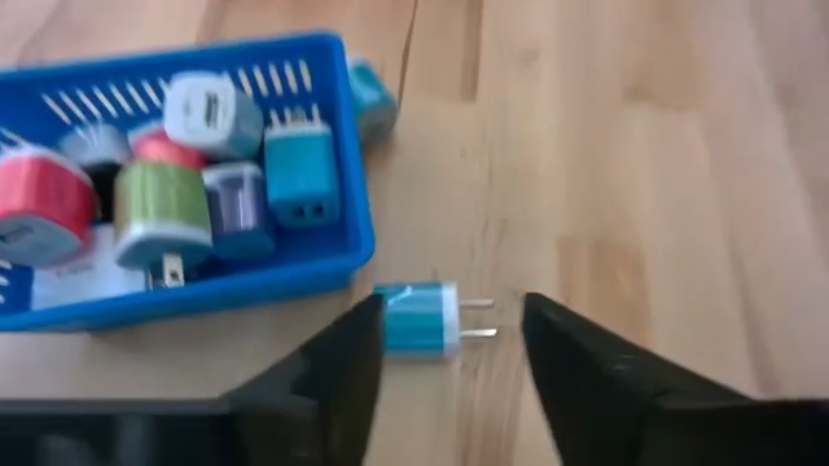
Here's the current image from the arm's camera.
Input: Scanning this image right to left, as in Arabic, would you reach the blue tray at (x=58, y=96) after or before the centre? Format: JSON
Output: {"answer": "after"}
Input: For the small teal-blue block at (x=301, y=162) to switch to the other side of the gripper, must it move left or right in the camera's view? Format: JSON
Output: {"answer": "right"}
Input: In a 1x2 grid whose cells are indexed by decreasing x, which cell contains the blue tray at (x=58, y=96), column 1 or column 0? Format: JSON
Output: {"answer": "column 1"}
